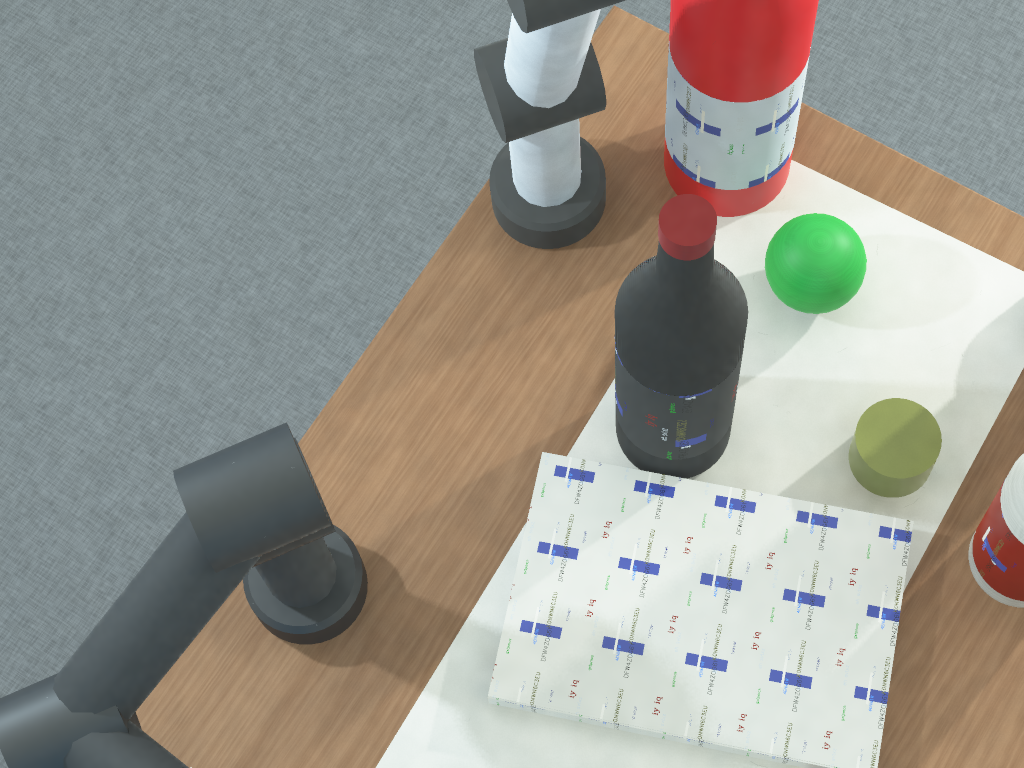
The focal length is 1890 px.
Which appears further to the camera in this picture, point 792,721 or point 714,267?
point 792,721

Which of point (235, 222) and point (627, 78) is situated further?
point (235, 222)

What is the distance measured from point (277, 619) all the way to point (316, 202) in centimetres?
93.7

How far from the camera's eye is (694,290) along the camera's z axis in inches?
40.12

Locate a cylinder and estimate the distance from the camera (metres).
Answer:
(894, 447), 1.199 metres

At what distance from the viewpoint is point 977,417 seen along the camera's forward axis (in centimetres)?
124.4

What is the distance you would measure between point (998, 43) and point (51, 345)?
1.08 m

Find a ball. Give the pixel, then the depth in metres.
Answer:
[815,263], 1.222 metres

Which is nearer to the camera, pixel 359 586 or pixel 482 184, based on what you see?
pixel 359 586

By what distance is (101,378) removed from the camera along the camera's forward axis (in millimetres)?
1988

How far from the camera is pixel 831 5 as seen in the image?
2.11m

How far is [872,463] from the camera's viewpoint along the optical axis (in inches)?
47.06

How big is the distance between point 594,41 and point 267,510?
55.3cm

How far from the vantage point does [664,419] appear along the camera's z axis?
1138mm

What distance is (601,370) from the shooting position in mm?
1271

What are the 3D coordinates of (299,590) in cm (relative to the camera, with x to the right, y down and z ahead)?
(-12.9, 12.5, 115.1)

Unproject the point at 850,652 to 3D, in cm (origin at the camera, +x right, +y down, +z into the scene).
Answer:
(21.0, 16.6, 117.3)

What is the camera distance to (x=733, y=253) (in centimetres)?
129.7

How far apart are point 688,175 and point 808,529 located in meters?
0.25
